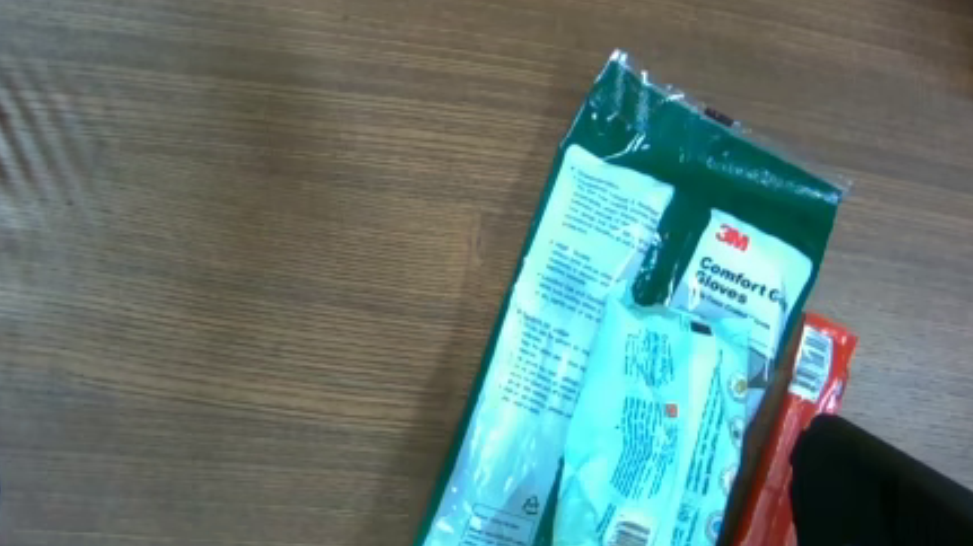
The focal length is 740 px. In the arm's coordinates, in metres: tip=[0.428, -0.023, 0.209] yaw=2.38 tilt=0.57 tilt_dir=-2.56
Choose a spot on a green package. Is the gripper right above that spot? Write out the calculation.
Green package: at (671, 197)
Where the gripper would land: (333, 333)
Offset right in the picture ≈ 0.147 m
Offset up in the picture ≈ 0.060 m
Picture right, in the arm's axes = (cos(yaw), sin(yaw)) = (cos(2.38), sin(2.38)) = (-0.724, 0.690)
Picture up, in the arm's axes = (-sin(yaw), cos(yaw)) = (-0.690, -0.724)
Move = offset right * picture right + offset up * picture up = 0.147 * (-0.724, 0.690) + 0.060 * (-0.690, -0.724) = (-0.148, 0.058) m
Goal = tip + move = (0.428, -0.023) + (-0.148, 0.058) = (0.280, 0.035) m
Length of the move = sqrt((-0.148)^2 + 0.058^2) = 0.159 m
Lined up (within 0.02 m)? 0.159 >= 0.02, so no
